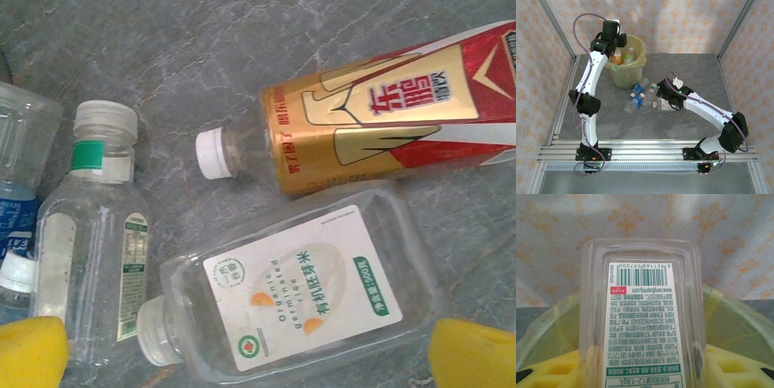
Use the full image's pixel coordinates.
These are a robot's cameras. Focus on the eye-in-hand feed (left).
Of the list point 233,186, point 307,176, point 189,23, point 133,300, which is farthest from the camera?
point 189,23

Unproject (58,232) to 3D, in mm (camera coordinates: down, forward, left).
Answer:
(23, 209, 116)

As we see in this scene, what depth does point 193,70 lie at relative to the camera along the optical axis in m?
0.276

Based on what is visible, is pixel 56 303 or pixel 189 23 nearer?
pixel 56 303

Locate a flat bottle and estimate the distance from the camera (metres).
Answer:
(299, 299), 0.187 metres

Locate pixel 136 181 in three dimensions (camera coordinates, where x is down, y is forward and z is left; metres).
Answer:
(-0.009, 0.270, 0.091)

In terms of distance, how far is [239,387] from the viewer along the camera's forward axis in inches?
7.31

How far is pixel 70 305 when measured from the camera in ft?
0.669

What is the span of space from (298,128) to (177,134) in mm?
116

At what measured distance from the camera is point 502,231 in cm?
22.2

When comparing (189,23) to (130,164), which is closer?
(130,164)

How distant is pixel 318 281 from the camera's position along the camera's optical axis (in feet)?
0.612

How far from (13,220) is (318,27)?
251mm

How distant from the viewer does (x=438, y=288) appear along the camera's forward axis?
0.179 metres

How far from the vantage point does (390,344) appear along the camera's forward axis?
178 mm

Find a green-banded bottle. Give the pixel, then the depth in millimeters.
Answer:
(98, 239), 207 millimeters

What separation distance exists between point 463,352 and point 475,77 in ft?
0.466

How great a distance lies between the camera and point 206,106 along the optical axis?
10.59 inches

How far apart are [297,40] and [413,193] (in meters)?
0.134
